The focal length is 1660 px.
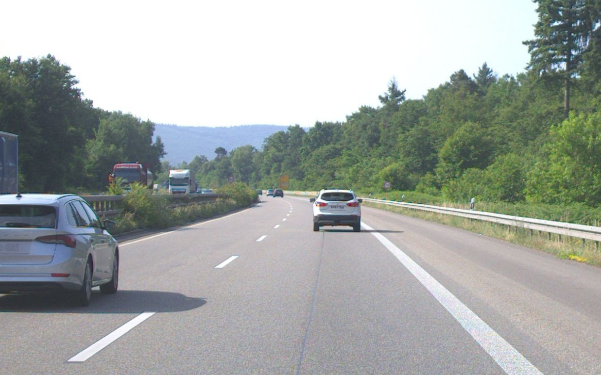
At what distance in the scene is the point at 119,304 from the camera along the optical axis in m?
22.3

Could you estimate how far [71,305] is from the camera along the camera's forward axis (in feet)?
64.3

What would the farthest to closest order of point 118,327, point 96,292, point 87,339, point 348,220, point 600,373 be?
point 348,220 → point 96,292 → point 118,327 → point 87,339 → point 600,373

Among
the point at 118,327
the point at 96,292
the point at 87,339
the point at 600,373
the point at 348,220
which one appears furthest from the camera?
the point at 348,220

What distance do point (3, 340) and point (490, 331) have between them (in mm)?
5330

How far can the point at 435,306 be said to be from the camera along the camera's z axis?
2258cm

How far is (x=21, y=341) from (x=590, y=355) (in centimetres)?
567

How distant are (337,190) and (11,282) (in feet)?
140

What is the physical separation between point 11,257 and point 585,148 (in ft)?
181

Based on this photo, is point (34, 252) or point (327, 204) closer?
point (34, 252)

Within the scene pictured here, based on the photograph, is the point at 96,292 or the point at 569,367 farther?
the point at 96,292

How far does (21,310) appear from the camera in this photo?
21.2m

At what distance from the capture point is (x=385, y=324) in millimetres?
19065

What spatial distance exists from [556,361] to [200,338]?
3942mm

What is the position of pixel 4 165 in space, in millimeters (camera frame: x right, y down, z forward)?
(-12511, -924, 70861)

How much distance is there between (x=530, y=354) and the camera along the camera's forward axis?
1581cm

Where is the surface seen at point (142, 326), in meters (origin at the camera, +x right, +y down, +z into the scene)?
(-1.76, 1.54, 18.52)

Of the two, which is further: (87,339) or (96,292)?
(96,292)

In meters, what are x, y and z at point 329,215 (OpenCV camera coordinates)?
(1.04, 1.02, 61.04)

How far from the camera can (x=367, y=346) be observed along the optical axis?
54.4ft

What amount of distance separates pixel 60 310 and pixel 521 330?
526cm

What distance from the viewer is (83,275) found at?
20003 mm

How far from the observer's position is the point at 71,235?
63.9ft
